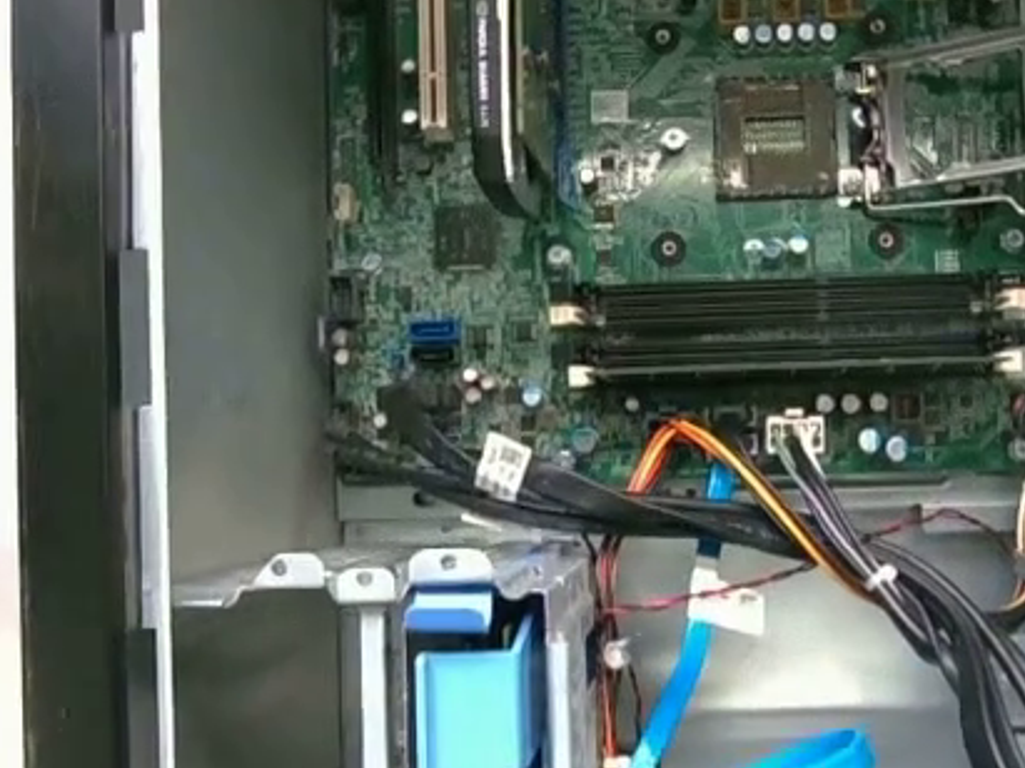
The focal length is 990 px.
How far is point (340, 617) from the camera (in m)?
0.36
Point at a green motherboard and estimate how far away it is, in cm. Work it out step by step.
Location: (614, 223)
Edges: (332, 155), (1003, 155)
Size in pixels = 1003 - 332 = 671 px
Actual size ~ 23.4 cm
Depth = focal length * actual size / size in pixels = 990 * 23.4 / 671 = 34.5 cm
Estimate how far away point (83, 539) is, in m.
0.19
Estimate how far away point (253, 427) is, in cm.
28.5
